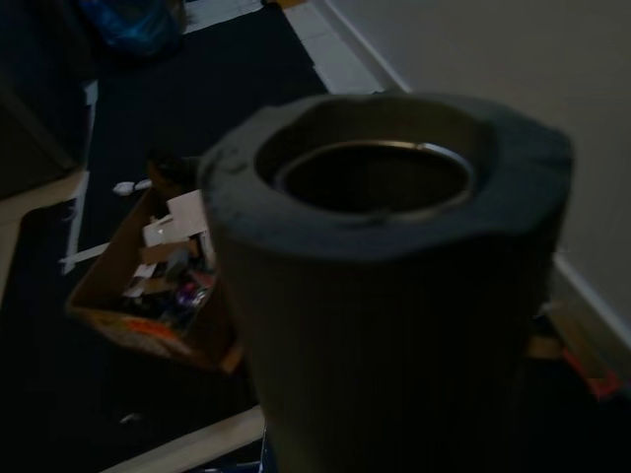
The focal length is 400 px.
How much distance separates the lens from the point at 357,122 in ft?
0.288

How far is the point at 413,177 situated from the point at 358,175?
0.040ft

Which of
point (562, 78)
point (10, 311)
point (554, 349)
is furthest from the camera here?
point (10, 311)

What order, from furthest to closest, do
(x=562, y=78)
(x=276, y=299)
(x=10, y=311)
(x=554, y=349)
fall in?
1. (x=10, y=311)
2. (x=554, y=349)
3. (x=562, y=78)
4. (x=276, y=299)

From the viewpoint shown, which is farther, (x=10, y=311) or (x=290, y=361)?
(x=10, y=311)

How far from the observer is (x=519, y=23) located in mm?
687

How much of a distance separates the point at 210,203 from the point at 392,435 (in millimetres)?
52

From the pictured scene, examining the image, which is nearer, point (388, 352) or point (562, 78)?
point (388, 352)

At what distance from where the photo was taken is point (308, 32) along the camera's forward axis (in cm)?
176.5

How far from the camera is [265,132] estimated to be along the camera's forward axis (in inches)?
3.33

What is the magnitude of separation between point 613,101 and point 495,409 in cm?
65.8

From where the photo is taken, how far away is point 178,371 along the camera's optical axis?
2.905 ft

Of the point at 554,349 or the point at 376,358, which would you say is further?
the point at 554,349

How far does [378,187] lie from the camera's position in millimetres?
91

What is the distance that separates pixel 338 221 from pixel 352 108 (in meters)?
0.035

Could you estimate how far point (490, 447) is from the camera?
0.080m

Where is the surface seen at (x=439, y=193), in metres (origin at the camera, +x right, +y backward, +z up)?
(0.026, -0.084, 0.008)

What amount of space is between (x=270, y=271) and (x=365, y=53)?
156.1 centimetres

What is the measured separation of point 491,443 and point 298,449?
39 millimetres

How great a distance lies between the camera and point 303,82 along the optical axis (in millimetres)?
1523

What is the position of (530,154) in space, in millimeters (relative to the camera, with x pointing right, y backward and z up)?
(38, -70, 14)

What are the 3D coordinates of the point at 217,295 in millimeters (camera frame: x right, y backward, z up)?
(-202, -811, -124)

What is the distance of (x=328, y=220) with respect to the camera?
0.063m
